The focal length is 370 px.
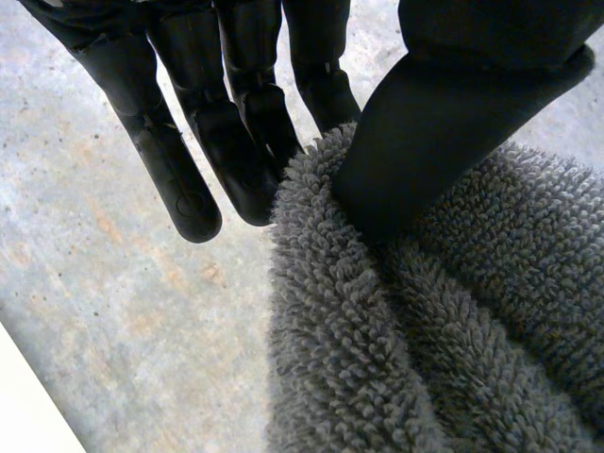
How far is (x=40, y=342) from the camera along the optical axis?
61.2 cm

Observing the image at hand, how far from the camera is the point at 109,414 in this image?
60.3cm

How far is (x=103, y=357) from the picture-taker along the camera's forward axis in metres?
0.618

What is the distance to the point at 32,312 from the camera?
2.031 feet

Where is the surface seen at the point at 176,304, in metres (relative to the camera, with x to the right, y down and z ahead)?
(-0.222, 0.131, 0.647)

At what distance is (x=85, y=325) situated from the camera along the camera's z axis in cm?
62.5

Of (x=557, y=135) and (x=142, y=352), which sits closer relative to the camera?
(x=142, y=352)

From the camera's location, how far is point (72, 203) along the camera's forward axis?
0.660 meters

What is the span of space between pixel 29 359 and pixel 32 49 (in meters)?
0.575

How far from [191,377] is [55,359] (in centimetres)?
22.5

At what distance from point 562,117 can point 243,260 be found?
2.481ft

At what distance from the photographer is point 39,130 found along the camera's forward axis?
0.679 m

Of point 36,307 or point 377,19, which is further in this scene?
point 377,19

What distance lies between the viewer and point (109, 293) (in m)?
0.638

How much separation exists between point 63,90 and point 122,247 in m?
0.330

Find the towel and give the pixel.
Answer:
(426,359)

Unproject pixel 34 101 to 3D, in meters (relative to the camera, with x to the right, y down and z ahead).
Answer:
(-0.503, -0.241, 0.688)
